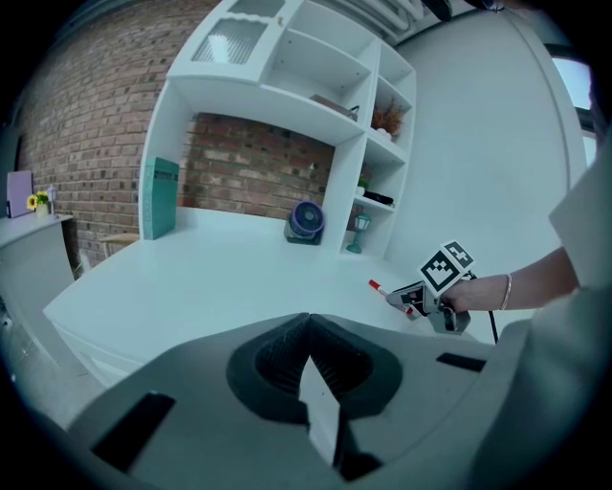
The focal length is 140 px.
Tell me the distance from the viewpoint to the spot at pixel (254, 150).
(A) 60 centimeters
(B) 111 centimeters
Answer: (A) 60 centimeters
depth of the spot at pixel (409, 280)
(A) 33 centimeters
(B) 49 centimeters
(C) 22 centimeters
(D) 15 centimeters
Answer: (B) 49 centimeters
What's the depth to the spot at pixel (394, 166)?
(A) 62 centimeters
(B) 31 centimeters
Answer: (A) 62 centimeters
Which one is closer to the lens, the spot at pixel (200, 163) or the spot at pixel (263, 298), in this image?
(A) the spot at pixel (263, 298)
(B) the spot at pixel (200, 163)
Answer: (A) the spot at pixel (263, 298)
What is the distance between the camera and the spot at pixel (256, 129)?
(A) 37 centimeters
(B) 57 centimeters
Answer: (B) 57 centimeters
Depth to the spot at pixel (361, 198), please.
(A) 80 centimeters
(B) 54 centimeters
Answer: (B) 54 centimeters
